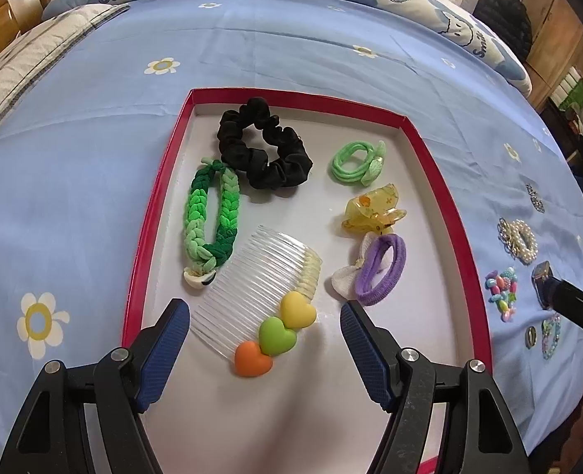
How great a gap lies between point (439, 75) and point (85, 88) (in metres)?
0.600

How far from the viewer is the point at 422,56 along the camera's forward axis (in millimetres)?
403

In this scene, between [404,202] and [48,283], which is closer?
[48,283]

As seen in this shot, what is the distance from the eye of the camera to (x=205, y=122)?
0.198 meters

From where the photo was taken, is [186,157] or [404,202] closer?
[186,157]

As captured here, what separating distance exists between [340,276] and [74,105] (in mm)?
332

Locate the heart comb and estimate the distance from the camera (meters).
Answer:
(259, 300), 0.137 meters

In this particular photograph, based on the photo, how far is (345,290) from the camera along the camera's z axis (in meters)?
0.149

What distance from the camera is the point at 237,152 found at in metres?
0.163

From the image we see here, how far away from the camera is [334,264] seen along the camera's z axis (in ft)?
0.523

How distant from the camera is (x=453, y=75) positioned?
1.339ft

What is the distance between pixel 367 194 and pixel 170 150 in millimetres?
133

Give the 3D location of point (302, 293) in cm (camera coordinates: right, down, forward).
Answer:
(0.6, 3.2, 14.2)

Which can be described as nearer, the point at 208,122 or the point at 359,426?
the point at 359,426

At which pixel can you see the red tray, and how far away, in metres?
[152, 209], 0.127 metres

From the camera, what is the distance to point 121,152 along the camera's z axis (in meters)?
0.168

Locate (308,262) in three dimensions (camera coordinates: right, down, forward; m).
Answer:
(0.010, 0.015, 0.153)

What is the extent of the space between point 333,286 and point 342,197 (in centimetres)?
6.9

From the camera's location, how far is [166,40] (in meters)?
0.268
